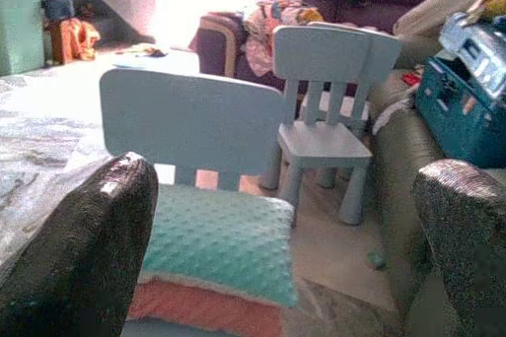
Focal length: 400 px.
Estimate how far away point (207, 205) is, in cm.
73.6
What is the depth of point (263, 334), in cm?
67.8
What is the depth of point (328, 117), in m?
1.651
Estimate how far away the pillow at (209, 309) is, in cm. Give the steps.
Physical span ~ 6.3 cm
Endpoints: (206, 329), (213, 292)
Span in the image = sqrt((213 - 206)**2 + (329 - 292)**2) = 38 px
Distance from the camera = focal length * physical span / span in the image = 400 * 6.3 / 38 = 66.3 cm
